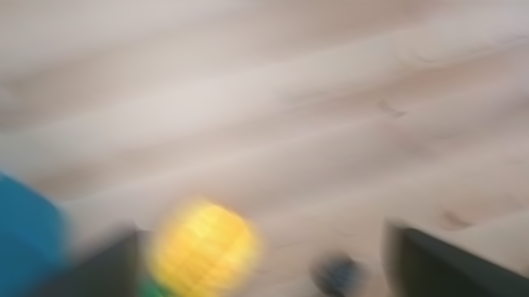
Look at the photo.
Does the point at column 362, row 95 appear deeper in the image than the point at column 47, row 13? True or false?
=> True.
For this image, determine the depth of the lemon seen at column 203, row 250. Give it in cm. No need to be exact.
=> 23
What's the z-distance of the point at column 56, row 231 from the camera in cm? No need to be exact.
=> 22
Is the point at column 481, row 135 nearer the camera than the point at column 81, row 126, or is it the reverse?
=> point at column 81, row 126
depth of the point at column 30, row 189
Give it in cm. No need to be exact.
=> 25
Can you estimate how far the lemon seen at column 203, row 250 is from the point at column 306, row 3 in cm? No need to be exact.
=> 15
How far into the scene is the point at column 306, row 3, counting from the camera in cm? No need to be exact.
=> 26
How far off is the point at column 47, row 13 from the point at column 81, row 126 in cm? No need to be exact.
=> 6
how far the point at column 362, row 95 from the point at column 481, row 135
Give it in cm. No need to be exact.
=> 8
